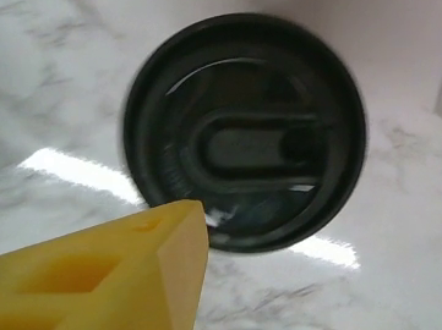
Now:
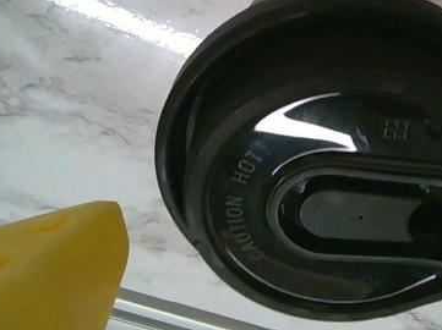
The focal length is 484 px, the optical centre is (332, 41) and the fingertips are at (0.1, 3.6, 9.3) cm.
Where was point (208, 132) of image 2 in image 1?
[146, 101]
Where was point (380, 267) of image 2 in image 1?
[269, 191]
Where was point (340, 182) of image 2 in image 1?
[231, 122]
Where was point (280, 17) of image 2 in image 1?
[191, 30]
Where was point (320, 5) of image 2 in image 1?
[212, 22]
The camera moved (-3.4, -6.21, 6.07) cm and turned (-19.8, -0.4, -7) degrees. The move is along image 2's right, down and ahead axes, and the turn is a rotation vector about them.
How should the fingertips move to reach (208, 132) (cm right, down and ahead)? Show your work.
Same point in image 1: (146, 101)
Lens distortion: small
With the camera's turn undone = (146, 101) rotated by (19.8, 0.4, 7) degrees = (150, -92)
Disparity in y = -92 − 132 = -224 px
Pixels from centre = -92 − 41 = -133 px
Depth = (focal length × move down − pixels from centre × move ahead) / disparity = (484 × (-6.21) − (-133) × 6.07) / (-224) = (-3005.64 − (-807.31)) / (-224) = -2198.33 / (-224) = 9.8 cm
Right of the camera = (x − centre x) × depth / focal length = (208 − 332) × 9.8 / 484 = -2.5 cm
Down from the camera = (y − centre y) × depth / focal length = (132 − 41) × 9.8 / 484 = 1.8 cm
From the fingertips = (right, down, depth) − fingertips = (-2.5, 1.8, 9.8) − (0.1, 3.6, 9.3) = (-2.6, -1.8, 0.5) cm
Is that point where the fingertips would close? maybe
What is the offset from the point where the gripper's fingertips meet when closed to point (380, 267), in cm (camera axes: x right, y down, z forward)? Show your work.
Same point in image 1: (269, 191)
Lens distortion: small
With the camera's turn undone = (269, 191) rotated by (19.8, 0.4, 7) degrees = (268, 11)
Disparity in y = 11 − 267 = -256 px
Pixels from centre = 11 − 41 = -30 px
Depth = (focal length × move down − pixels from centre × move ahead) / disparity = (484 × (-6.21) − (-30) × 6.07) / (-256) = (-3005.64 − (-182.1)) / (-256) = -2823.54 / (-256) = 11.0 cm
Right of the camera = (x − centre x) × depth / focal length = (380 − 332) × 11.0 / 484 = 1.1 cm
Down from the camera = (y − centre y) × depth / focal length = (267 − 41) × 11.0 / 484 = 5.1 cm
From the fingertips = (right, down, depth) − fingertips = (1.1, 5.1, 11.0) − (0.1, 3.6, 9.3) = (1.0, 1.5, 1.7) cm
Is that point where the fingertips would close? no
